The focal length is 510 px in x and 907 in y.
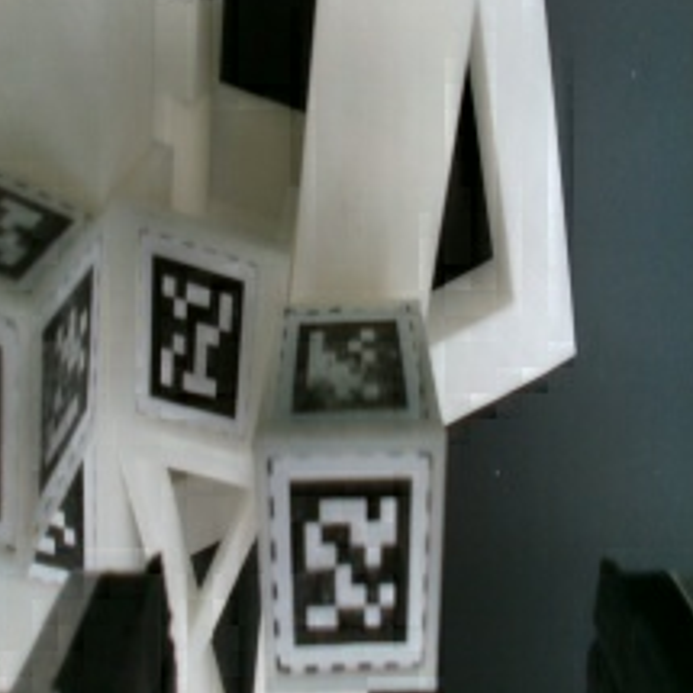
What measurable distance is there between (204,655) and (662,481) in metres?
0.208

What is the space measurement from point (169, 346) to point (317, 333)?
37 millimetres

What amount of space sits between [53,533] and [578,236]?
194 mm

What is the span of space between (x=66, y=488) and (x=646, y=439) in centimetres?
23.3

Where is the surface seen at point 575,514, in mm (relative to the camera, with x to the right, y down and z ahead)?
(108, 45, 242)

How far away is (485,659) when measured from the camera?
0.859 feet

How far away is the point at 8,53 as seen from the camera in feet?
0.312

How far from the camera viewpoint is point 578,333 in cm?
22.0

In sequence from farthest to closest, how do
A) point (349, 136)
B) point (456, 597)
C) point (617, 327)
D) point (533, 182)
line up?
point (456, 597), point (617, 327), point (533, 182), point (349, 136)

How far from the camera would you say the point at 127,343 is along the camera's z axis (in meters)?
0.111

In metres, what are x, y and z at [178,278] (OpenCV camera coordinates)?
(-0.035, -0.008, 0.107)

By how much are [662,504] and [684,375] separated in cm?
3.8

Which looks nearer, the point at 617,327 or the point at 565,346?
the point at 565,346

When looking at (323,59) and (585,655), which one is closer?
(323,59)

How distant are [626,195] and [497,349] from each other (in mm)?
69

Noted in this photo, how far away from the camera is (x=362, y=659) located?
0.282 feet

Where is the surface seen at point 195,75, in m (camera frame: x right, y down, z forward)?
(-0.048, -0.049, 0.162)

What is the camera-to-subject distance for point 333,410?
80 millimetres

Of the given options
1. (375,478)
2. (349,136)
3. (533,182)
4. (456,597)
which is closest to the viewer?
(375,478)

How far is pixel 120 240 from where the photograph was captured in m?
0.105

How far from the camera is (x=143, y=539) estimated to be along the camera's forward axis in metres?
0.136

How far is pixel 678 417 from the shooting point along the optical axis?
0.756 ft
